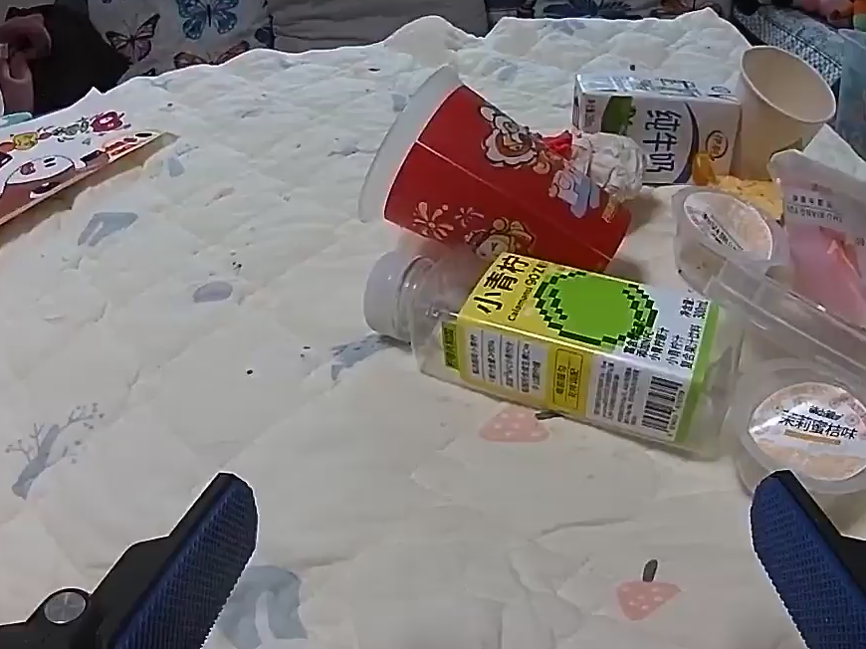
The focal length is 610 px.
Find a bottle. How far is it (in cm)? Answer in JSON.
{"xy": [629, 358], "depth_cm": 22.1}
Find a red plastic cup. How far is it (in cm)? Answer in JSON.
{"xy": [458, 174], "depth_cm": 26.4}
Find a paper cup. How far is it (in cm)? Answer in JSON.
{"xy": [789, 103], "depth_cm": 36.6}
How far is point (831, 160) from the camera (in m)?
0.44
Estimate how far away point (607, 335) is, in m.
0.23
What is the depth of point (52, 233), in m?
0.38
